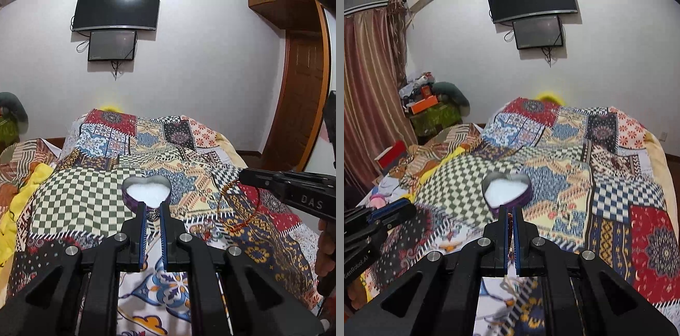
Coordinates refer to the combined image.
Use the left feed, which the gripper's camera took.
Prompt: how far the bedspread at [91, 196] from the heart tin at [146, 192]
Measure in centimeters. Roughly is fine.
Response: About 11cm apart.

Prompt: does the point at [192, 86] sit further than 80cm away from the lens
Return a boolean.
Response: True

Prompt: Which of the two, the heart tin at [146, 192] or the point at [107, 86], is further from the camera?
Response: The point at [107, 86] is more distant.

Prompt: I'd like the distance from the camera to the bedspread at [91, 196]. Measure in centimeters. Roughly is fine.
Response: About 29cm from the camera.

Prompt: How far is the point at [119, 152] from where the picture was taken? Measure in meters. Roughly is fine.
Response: That's 0.55m.

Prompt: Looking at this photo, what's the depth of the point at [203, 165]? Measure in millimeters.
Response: The camera is 524mm from the point at [203, 165].

